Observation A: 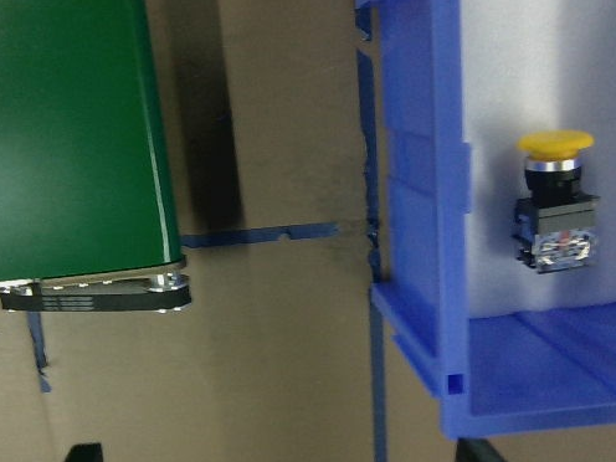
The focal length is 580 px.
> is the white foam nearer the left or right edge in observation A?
right
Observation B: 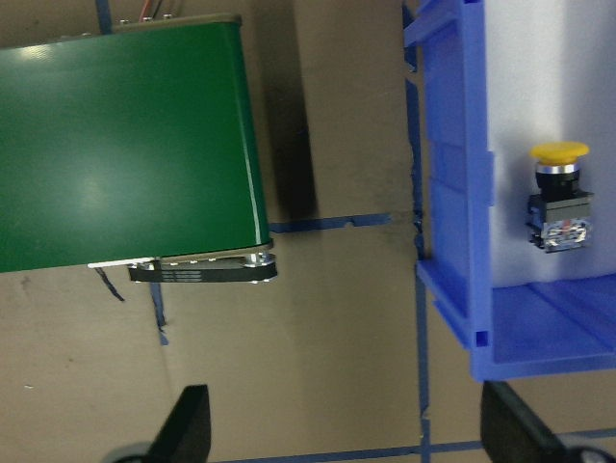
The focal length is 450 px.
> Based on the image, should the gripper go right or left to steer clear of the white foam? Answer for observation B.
left
